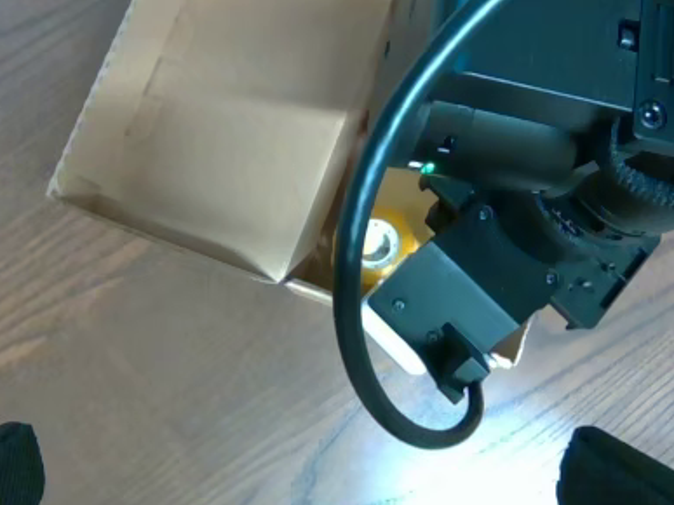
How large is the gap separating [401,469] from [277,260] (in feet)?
0.594

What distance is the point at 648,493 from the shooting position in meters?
0.075

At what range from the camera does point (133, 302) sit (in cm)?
41.7

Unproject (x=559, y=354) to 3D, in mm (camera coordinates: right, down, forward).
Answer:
(157, 72, 412)

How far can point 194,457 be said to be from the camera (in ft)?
1.313

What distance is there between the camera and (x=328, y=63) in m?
0.353

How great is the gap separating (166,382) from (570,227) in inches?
11.93

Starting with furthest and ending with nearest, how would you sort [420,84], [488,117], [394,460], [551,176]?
[394,460]
[551,176]
[488,117]
[420,84]

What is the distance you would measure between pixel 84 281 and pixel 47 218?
59mm

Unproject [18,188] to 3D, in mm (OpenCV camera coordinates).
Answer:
(-253, -51, 429)

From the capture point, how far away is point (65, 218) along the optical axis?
0.425 m

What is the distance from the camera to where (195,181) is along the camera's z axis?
34.3 cm

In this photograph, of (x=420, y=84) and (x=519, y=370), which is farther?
(x=519, y=370)

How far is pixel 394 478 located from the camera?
39.9 centimetres

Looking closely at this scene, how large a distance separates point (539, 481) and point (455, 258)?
9.28 inches

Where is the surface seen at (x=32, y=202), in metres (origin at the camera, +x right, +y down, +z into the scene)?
(-0.240, -0.039, 0.428)

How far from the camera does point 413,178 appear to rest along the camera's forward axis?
0.418 m

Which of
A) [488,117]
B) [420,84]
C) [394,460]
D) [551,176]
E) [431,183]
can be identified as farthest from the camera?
[394,460]

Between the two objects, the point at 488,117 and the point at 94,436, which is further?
the point at 94,436

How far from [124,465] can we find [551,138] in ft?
1.225

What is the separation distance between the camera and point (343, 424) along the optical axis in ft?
1.327

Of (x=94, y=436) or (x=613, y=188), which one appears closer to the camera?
(x=613, y=188)
